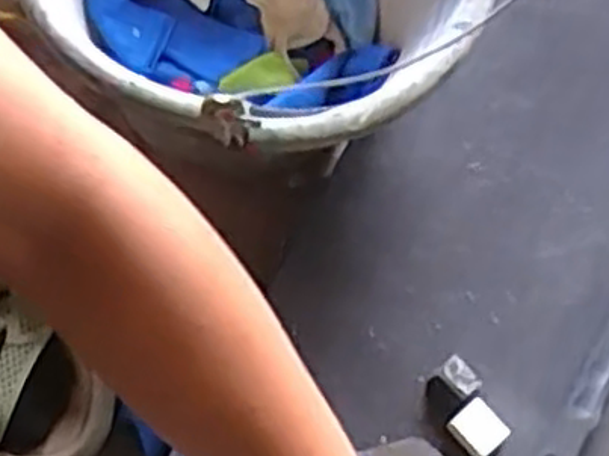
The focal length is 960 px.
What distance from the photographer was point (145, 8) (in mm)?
601

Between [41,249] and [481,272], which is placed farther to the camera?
[481,272]

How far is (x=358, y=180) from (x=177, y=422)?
0.941 ft

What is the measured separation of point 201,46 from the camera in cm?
60.3

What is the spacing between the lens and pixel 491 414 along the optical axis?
20.73 inches

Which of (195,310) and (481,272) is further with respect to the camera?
(481,272)

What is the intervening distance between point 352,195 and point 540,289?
0.386 ft

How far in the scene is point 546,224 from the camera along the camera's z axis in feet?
1.923

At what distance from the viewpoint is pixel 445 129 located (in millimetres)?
598

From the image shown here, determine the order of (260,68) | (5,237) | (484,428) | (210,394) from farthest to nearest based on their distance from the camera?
(260,68) → (484,428) → (210,394) → (5,237)

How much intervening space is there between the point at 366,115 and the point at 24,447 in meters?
0.263

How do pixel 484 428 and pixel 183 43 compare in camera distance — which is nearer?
pixel 484 428

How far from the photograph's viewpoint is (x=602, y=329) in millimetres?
566

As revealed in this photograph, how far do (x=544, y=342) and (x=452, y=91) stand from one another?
16.1 centimetres

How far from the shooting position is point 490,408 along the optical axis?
1.734 feet

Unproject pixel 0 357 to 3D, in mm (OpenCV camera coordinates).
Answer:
(-169, 72, 519)

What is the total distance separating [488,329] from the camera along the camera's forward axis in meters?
0.553

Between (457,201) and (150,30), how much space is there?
21.4 cm

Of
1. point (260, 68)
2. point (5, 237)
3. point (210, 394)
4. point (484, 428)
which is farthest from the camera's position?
point (260, 68)

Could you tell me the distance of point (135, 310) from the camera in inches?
11.44

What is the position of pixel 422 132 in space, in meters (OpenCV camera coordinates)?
(0.069, -0.057, 0.596)

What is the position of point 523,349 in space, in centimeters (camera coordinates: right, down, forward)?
(11.8, 6.7, 55.1)

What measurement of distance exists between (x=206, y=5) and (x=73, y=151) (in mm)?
372
